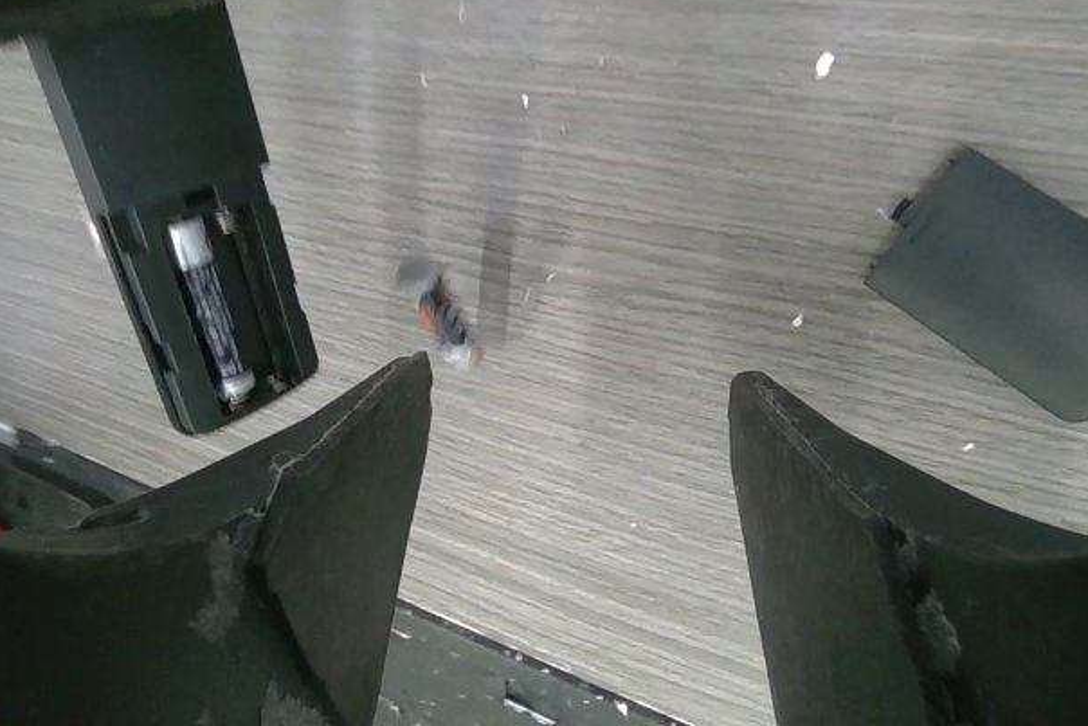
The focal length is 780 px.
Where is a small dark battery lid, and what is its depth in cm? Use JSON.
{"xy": [1040, 294], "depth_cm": 16.7}
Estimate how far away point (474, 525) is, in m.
0.25
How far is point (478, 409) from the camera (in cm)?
24.2
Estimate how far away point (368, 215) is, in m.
0.25
